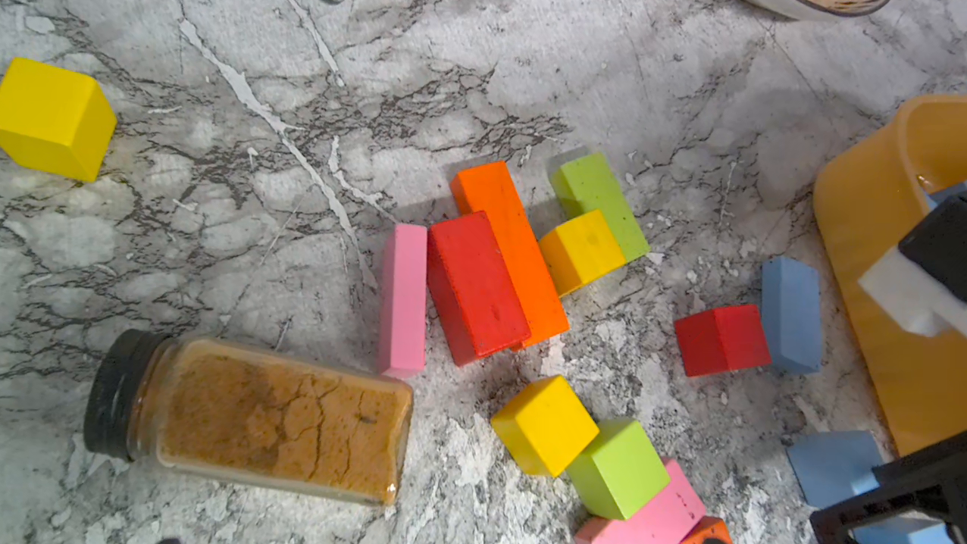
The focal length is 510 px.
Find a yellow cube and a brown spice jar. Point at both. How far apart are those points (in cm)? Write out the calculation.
Yellow cube: pixel (52, 119), depth ≈ 18.9 cm
Brown spice jar: pixel (234, 412), depth ≈ 17.0 cm
Offset in the image plane ≈ 12.3 cm
Depth offset = 18.9 − 17.0 = 1.9 cm
Straight-line distance = √(offset in the image plane² + depth offset²) = √(12.3² + 1.9²) = 12.4 cm
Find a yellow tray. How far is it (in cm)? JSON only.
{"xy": [952, 138], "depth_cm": 34.2}
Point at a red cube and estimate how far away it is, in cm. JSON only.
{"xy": [719, 336], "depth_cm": 25.2}
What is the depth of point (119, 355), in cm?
16.6
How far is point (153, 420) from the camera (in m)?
0.162
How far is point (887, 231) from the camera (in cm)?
28.7
